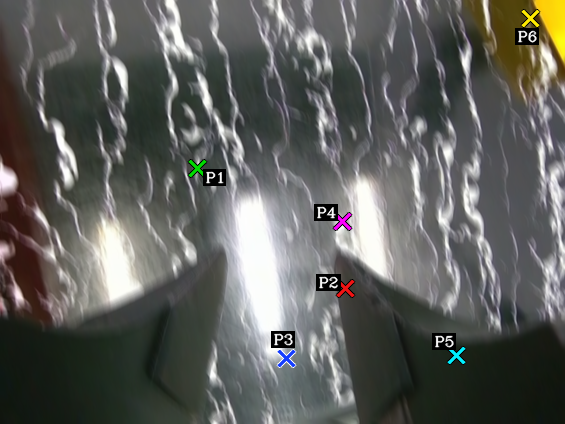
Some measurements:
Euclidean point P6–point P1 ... 44 cm
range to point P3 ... 36 cm
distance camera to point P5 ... 5 cm
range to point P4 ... 36 cm
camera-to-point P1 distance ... 32 cm
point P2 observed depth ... 13 cm
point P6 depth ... 41 cm
